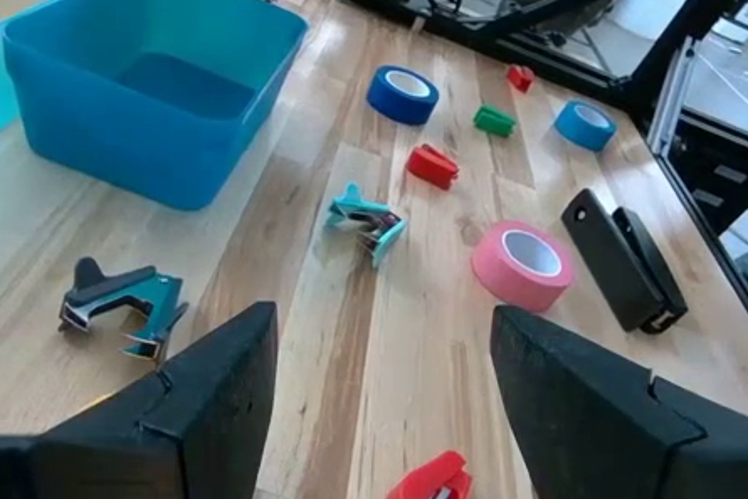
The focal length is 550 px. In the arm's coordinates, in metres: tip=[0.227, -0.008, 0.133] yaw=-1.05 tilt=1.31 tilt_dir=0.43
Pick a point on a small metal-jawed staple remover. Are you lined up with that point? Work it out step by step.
Small metal-jawed staple remover: pixel (142, 289)
Spot straight below the gripper: below the picture
Offset right in the picture ≈ -0.066 m
Offset up in the picture ≈ 0.107 m
Picture right, in the arm's axes = (cos(yaw), sin(yaw)) = (cos(-1.05), sin(-1.05)) = (0.498, -0.867)
Picture up, in the arm's axes = (-sin(yaw), cos(yaw)) = (0.867, 0.498)
Move = offset right × picture right + offset up × picture up = -0.066 × (0.498, -0.867) + 0.107 × (0.867, 0.498) = (0.060, 0.111) m
New position = tip + move = (0.227, -0.008) + (0.060, 0.111) = (0.287, 0.103) m
Length of the move = √(0.060² + 0.111²) = 0.126 m
Lined up (within 0.02 m)? 0.126 ≥ 0.02, so no
